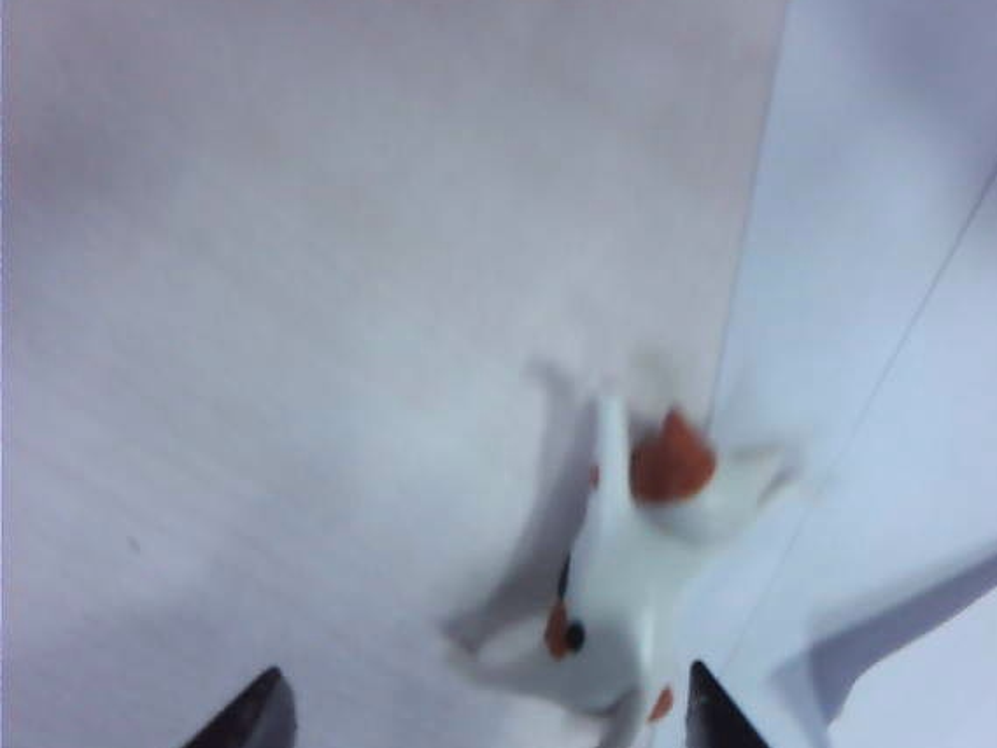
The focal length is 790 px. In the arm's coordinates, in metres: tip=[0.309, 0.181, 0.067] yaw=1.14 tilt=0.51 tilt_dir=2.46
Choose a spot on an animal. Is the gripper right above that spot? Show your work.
Animal: at (624, 624)
Spot straight below the gripper: (490, 584)
Gap right in the picture ≈ 0.019 m
Gap up in the picture ≈ -0.001 m
Picture right, in the arm's axes = (cos(yaw), sin(yaw)) = (cos(1.14), sin(1.14)) = (0.418, 0.909)
Picture up, in the arm's axes = (-sin(yaw), cos(yaw)) = (-0.909, 0.418)
Move = gap right × picture right + gap up × picture up = 0.019 × (0.418, 0.909) + (-0.001) × (-0.909, 0.418) = (0.009, 0.017) m
Goal = tip + move = (0.309, 0.181) + (0.009, 0.017) = (0.318, 0.198) m
Distance to move = √(0.009² + 0.017²) = 0.019 m
Lined up (within 0.02 m)? 0.019 < 0.02, so yes
